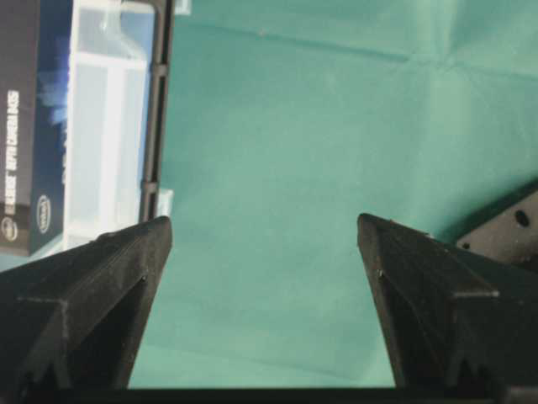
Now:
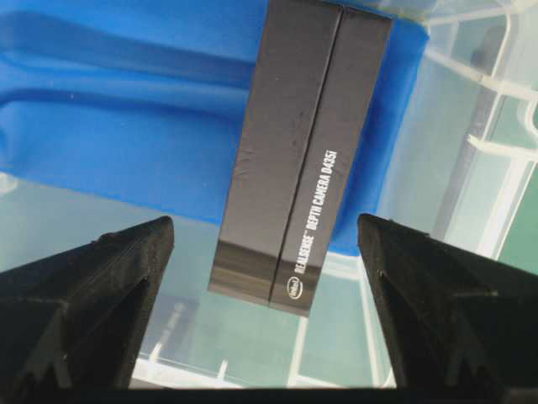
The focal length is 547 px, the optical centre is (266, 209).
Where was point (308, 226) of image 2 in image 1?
[8, 167]
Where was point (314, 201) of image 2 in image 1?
[9, 142]
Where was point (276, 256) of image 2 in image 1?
out of view
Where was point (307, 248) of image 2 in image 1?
[12, 189]
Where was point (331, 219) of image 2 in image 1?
[28, 157]
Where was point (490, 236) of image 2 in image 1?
[110, 143]
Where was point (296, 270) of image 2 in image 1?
[6, 211]
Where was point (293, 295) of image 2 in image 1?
[10, 237]
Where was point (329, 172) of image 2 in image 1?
[16, 112]
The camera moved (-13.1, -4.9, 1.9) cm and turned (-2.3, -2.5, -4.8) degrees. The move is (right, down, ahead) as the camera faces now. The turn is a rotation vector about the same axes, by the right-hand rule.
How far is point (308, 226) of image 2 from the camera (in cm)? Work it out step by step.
Match in image 1: (8, 167)
Lens distortion: small
Corrected for the turn = (8, 167) rotated by (2.3, 2.5, 4.8) degrees = (41, 126)
Parallax in x = 41 - 308 = -267 px
Pixels from centre = 41 - 266 = -225 px
Depth = (focal length * move right - pixels from centre * move ahead) / parallax = (547 * (-13.1) - (-225) * 1.9) / (-267) = (-7165.7 - (-427.5)) / (-267) = -6738.2 / (-267) = 25.2 cm
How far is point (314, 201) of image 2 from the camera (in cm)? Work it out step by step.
Match in image 1: (9, 142)
Lens distortion: small
Corrected for the turn = (9, 142) rotated by (2.3, 2.5, 4.8) degrees = (43, 101)
Parallax in x = 43 - 314 = -271 px
Pixels from centre = 43 - 266 = -223 px
Depth = (focal length * move right - pixels from centre * move ahead) / parallax = (547 * (-13.1) - (-223) * 1.9) / (-271) = (-7165.7 - (-423.7)) / (-271) = -6742 / (-271) = 24.9 cm
